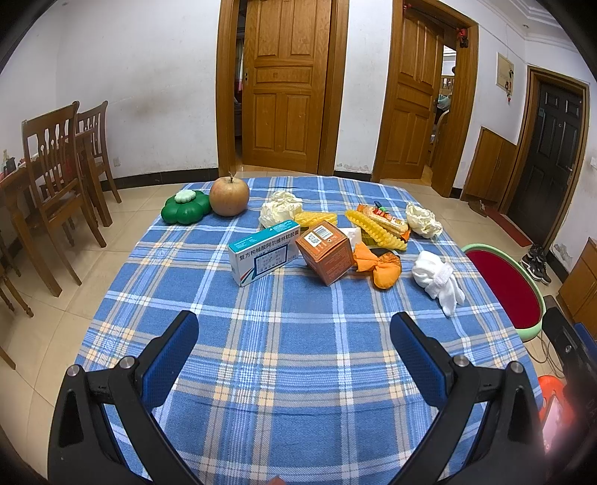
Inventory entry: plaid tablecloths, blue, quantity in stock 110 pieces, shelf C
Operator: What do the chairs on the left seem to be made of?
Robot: Brown wood
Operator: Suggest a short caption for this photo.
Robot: Robot gripper facing a cluttered table at home
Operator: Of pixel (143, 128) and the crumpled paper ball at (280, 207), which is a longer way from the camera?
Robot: Pixel (143, 128)
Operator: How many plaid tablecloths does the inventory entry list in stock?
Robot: The entry lists 110 pieces in stock.
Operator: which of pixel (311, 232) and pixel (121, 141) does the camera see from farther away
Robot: Pixel (121, 141)
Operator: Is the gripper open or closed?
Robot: The gripper looks open, with its blue-padded jaws spread wide apart.
